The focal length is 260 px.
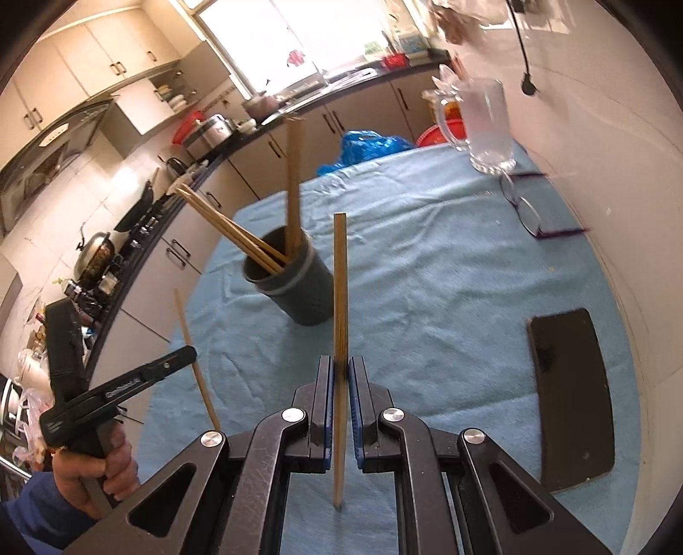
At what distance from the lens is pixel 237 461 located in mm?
62

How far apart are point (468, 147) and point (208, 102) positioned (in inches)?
82.94

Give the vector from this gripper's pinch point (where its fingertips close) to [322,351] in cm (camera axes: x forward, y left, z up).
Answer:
(16.7, 1.8, -2.8)

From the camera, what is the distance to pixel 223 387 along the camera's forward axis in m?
0.33

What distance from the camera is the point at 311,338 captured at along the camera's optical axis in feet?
1.03

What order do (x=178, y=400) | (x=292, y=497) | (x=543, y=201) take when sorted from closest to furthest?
1. (x=292, y=497)
2. (x=543, y=201)
3. (x=178, y=400)

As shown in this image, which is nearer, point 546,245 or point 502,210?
point 546,245

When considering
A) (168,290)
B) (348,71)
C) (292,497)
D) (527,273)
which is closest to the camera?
(292,497)

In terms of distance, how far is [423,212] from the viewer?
1.151ft

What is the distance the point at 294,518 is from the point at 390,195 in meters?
0.47

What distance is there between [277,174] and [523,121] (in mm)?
1425

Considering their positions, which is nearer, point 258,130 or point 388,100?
point 388,100

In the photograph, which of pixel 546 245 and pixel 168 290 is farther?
pixel 168 290

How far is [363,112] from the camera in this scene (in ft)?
3.70

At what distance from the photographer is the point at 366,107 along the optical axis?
1.11 meters

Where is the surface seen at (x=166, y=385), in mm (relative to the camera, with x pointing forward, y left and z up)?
(387, 313, -165)

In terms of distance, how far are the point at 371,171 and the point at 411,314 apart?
0.34 m

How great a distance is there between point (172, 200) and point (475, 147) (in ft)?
4.84

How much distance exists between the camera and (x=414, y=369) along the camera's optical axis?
23.7 centimetres

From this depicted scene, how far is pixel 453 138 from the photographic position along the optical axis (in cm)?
35.8

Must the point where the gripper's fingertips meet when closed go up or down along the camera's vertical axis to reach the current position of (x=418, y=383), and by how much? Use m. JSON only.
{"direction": "down", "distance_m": 0.046}

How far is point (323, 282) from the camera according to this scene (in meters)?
0.29

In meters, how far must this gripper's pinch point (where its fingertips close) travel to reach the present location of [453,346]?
0.15

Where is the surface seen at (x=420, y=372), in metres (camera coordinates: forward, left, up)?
(0.233, -0.079, -0.074)

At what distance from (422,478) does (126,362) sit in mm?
1134

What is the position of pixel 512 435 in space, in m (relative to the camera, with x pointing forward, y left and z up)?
(0.158, -0.146, -0.116)

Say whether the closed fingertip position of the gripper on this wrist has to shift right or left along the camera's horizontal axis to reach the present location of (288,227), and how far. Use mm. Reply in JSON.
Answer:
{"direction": "left", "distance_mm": 46}
